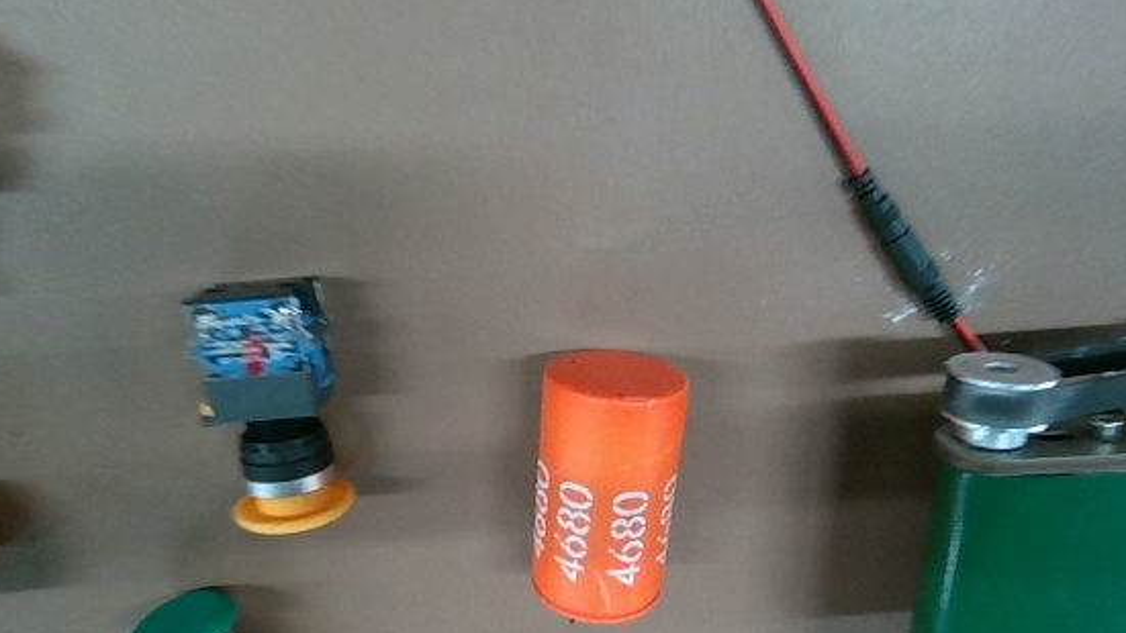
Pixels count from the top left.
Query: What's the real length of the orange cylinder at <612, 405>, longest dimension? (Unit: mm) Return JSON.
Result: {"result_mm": 90}
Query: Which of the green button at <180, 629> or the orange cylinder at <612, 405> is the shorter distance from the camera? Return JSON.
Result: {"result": "orange cylinder"}
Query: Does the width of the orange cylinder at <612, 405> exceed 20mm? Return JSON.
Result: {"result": true}
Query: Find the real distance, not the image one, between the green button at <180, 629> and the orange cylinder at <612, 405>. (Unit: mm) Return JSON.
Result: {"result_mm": 177}
